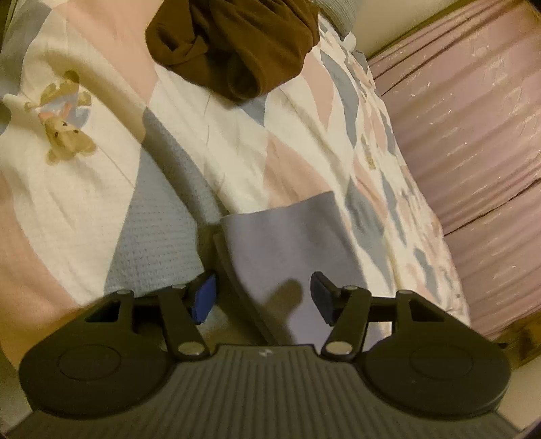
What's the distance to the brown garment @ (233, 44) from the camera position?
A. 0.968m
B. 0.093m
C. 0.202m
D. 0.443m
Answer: C.
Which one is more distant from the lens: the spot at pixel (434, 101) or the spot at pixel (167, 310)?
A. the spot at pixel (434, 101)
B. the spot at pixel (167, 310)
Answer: A.
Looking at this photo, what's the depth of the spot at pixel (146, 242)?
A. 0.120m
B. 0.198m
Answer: A.
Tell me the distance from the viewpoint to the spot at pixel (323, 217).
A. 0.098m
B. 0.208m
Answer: B.
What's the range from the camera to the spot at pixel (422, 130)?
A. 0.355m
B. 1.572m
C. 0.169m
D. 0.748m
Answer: B.
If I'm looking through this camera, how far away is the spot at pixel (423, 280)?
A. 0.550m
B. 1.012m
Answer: A.
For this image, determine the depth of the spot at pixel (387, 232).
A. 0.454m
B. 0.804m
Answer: A.
